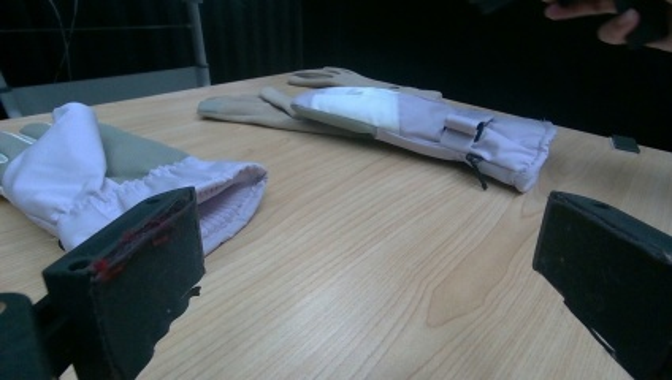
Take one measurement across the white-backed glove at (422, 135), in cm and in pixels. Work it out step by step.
True span ≈ 22.7 cm
Opposite edges: (293, 109), (544, 160)
Apparent span = √((544 − 293)² + (160 − 109)²) = 256 px
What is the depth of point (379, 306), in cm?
16.7
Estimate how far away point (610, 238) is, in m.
0.067
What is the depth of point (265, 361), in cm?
13.9
